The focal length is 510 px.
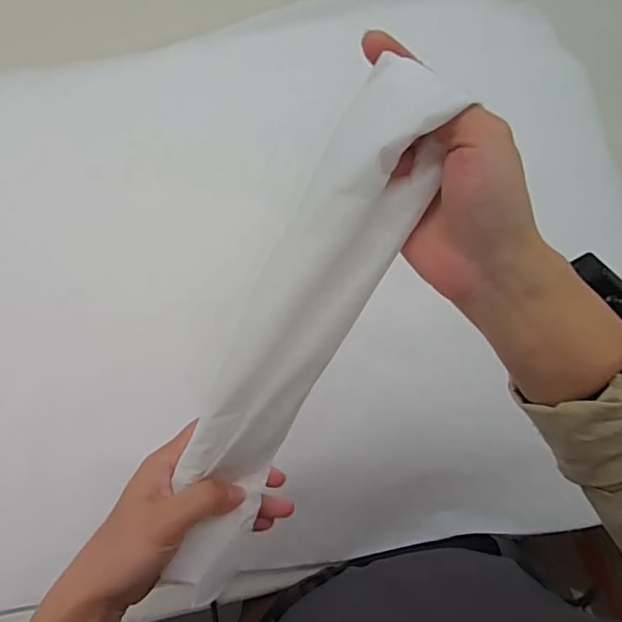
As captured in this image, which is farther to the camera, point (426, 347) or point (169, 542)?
point (426, 347)

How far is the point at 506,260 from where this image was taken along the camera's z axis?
0.24m

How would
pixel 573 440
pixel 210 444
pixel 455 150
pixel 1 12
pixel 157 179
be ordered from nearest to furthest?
1. pixel 455 150
2. pixel 573 440
3. pixel 210 444
4. pixel 157 179
5. pixel 1 12

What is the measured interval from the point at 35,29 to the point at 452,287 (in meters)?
0.72

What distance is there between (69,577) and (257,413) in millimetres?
146

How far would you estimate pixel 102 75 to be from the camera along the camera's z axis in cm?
56.9

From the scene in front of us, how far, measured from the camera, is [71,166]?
0.57m

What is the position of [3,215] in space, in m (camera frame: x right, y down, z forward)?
(-0.322, -0.100, 0.536)

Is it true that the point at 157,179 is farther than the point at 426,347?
Yes

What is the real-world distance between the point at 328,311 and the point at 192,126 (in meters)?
0.44

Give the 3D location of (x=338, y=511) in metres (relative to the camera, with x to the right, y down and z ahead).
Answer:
(0.026, 0.187, 0.477)

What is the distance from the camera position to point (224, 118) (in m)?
0.62

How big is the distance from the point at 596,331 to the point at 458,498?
270 millimetres

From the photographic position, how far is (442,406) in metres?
0.48

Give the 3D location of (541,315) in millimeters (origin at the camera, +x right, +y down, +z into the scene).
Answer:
(114, 2, 254)

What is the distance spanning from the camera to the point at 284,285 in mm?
268

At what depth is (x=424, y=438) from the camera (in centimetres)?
48.0

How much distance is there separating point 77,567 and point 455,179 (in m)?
0.30

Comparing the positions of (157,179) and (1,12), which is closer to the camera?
(157,179)

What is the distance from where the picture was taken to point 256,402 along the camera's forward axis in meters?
0.29

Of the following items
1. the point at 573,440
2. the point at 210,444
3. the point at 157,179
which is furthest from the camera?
the point at 157,179

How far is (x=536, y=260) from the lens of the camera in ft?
0.81

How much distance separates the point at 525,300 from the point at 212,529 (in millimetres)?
226
